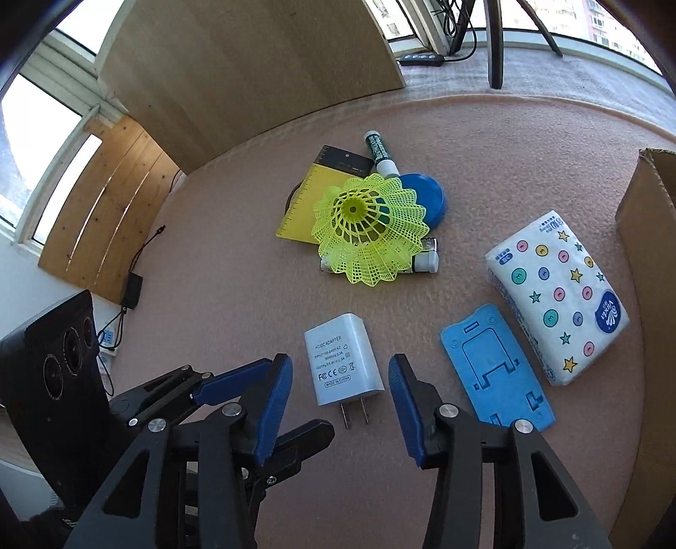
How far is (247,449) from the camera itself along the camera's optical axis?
0.06m

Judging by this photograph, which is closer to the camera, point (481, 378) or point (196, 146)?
point (481, 378)

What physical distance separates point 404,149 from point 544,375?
203 millimetres

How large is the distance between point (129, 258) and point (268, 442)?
0.68m

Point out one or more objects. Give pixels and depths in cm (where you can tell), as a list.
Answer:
- yellow ruler card (313, 199)
- blue lid (427, 197): 15.9 cm
- white power adapter (342, 359): 13.9 cm
- yellow shuttlecock (368, 228): 17.4 cm
- green-capped tube (380, 154): 19.1 cm
- blue phone stand (494, 365): 11.3 cm

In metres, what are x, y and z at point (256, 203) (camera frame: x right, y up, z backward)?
(-0.097, 0.105, -0.283)

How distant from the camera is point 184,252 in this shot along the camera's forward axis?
349 mm

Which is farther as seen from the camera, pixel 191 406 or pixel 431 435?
pixel 191 406

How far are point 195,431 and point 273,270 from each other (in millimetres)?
172

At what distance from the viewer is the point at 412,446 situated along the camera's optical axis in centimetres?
7.2

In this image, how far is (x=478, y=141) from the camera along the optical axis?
166 millimetres

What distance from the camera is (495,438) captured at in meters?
0.07

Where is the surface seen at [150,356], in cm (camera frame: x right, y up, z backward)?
(-28.6, -9.6, -31.2)

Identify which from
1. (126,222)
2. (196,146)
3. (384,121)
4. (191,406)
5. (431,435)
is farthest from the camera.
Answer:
(126,222)

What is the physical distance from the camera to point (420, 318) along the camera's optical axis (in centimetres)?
14.8

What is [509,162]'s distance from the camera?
0.15 meters

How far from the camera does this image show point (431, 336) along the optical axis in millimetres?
142

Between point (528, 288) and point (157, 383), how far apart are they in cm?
22.5
